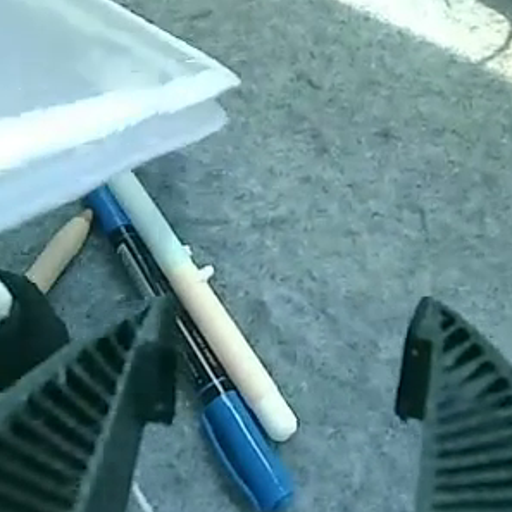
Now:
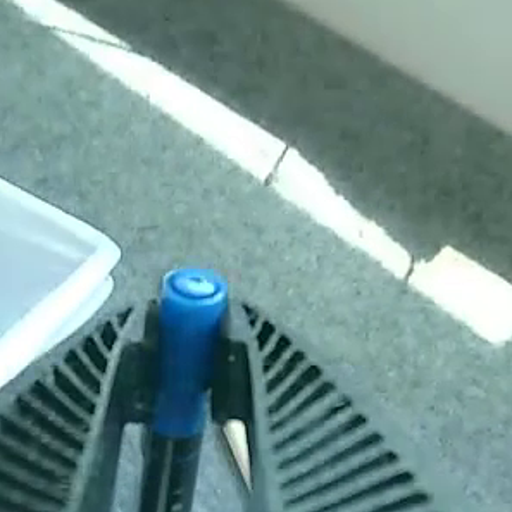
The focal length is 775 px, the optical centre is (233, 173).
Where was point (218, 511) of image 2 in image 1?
[318, 292]
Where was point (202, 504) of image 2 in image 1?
[299, 286]
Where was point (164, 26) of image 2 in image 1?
out of view
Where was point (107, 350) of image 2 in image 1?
on the gripper
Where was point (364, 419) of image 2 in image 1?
on the gripper
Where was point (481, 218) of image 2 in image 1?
out of view
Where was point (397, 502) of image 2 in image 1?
on the gripper
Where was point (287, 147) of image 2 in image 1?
out of view
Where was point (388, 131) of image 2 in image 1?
out of view
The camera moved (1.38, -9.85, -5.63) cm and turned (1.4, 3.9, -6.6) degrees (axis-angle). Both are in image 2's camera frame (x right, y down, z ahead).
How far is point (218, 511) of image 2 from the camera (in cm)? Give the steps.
Same point in image 1: (318, 292)
Lens distortion: small
With the camera's turn undone = (318, 292) rotated by (-1.4, -3.9, 6.6) degrees = (250, 317)
Parallax in y = 317 − 511 = -194 px
Pixels from centre = 317 − 173 = 144 px
Depth = (focal length × move down − pixels from centre × move ahead) / parallax = (775 × (-9.85) − 144 × (-5.63)) / (-194) = (-7633.75 − (-810.72)) / (-194) = -6823.03 / (-194) = 35.2 cm
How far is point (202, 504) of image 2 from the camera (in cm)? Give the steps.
Same point in image 1: (299, 286)
Lens distortion: small
With the camera's turn undone = (299, 286) rotated by (-1.4, -3.9, 6.6) degrees = (232, 309)
Parallax in y = 309 − 504 = -195 px
Pixels from centre = 309 − 173 = 136 px
Depth = (focal length × move down − pixels from centre × move ahead) / parallax = (775 × (-9.85) − 136 × (-5.63)) / (-195) = (-7633.75 − (-765.68)) / (-195) = -6868.07 / (-195) = 35.2 cm
